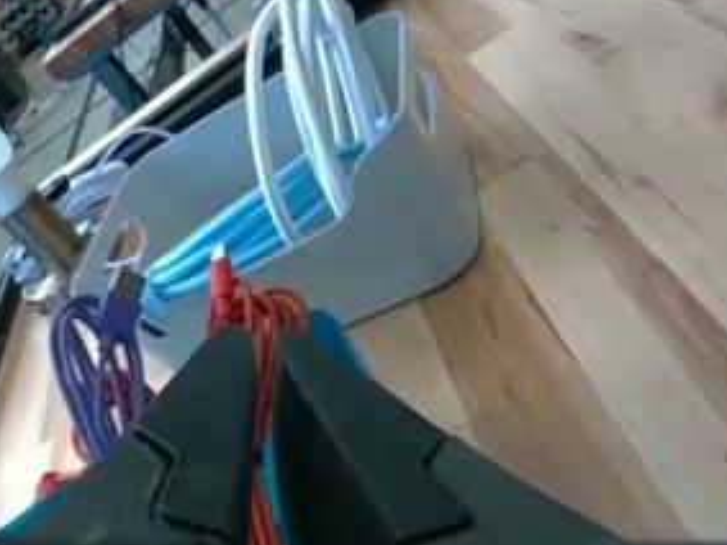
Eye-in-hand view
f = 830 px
Of the surface at (116, 361) and the surface at (494, 88), the lower depth value goes to the surface at (116, 361).
The distance between the lens and the surface at (497, 44) is 53.5 cm.
From the camera's viewpoint, the closer of the surface at (322, 178) and the surface at (73, 335) is the surface at (73, 335).
Depth-wise, the surface at (291, 199) exceeds the surface at (129, 471) by 30.9 cm.
